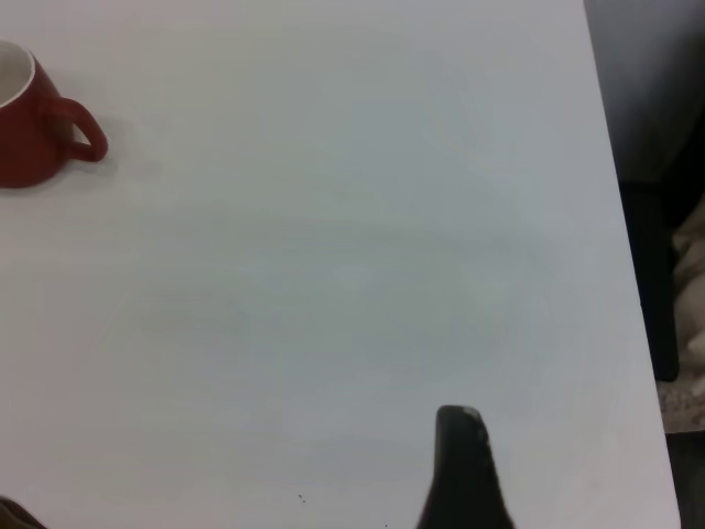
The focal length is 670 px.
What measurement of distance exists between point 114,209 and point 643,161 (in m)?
0.955

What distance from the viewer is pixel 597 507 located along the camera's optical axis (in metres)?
0.452

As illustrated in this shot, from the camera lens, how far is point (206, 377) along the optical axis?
48.0 cm

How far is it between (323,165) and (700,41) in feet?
2.230

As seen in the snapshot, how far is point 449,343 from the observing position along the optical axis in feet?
1.647

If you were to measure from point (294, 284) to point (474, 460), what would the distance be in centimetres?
41.9

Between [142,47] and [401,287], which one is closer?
[401,287]

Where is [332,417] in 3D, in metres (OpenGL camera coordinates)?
(-0.010, -0.103, -0.471)

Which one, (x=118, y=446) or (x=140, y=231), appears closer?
(x=118, y=446)

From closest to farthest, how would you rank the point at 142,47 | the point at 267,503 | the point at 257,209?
the point at 267,503 < the point at 257,209 < the point at 142,47

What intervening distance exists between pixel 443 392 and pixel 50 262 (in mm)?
312

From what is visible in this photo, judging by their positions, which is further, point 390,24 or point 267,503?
point 390,24

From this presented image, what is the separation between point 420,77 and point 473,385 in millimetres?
297

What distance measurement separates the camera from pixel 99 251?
522 mm

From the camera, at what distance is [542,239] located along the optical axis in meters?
0.550

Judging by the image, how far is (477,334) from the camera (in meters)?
0.507

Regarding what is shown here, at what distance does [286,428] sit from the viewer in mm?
466

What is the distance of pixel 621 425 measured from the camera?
0.479m

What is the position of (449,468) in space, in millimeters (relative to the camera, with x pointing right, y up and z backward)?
(15, -30, -101)

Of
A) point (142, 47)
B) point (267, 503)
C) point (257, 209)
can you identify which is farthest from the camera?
point (142, 47)

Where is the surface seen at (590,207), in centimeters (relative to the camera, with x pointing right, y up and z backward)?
(20.6, 5.3, -56.7)

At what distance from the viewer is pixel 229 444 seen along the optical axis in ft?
1.503

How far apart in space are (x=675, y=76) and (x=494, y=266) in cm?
66.4
